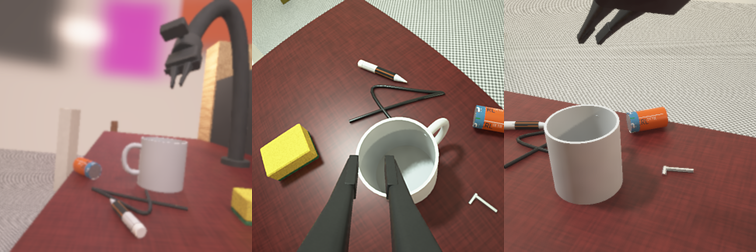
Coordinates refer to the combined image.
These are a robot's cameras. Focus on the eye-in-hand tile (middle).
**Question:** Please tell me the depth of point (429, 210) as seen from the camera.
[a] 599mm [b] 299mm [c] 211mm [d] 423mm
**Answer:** [b]

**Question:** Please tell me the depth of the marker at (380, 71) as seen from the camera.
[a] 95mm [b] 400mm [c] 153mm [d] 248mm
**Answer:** [b]

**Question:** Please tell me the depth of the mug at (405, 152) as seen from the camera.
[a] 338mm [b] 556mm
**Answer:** [a]

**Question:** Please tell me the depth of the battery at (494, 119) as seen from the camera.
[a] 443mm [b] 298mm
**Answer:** [b]

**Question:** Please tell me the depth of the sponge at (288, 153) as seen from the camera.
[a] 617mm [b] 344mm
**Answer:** [b]

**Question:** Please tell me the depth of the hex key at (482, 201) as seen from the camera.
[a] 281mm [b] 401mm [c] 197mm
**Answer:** [a]

